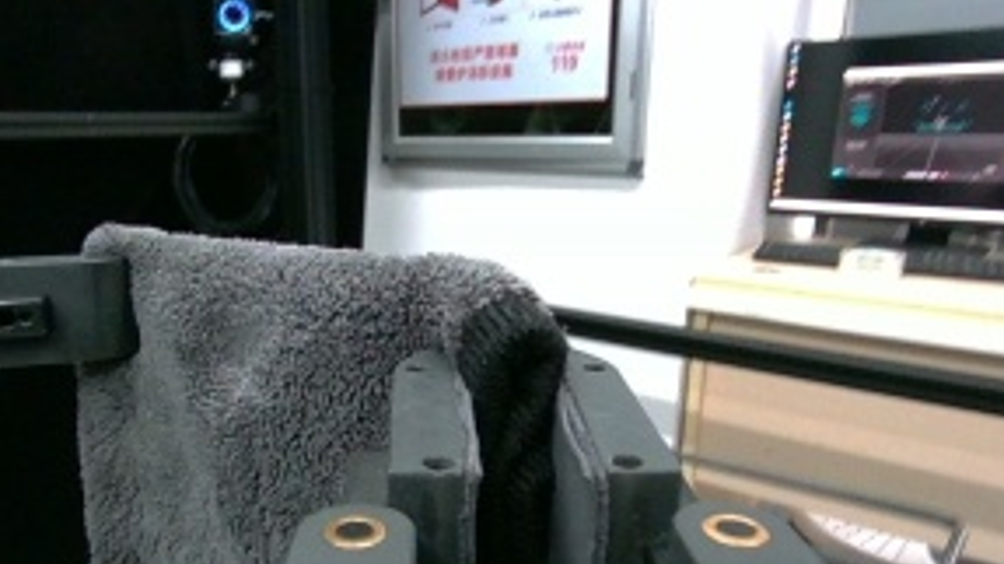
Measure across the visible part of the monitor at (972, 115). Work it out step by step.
True span ≈ 35.5 cm
Edges: (967, 33), (979, 225)
Span in the image = √((979 - 967)² + (225 - 33)²) = 192 px
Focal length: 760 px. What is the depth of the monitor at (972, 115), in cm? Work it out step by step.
Distance = focal length · true span / span in the image = 760 · 35.5 / 192 = 140.5 cm
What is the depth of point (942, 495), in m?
1.252
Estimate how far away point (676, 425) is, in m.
1.481
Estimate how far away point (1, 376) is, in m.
1.367
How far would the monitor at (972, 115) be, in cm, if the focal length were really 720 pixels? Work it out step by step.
Distance = focal length · true span / span in the image = 720 · 35.5 / 192 = 133.1 cm
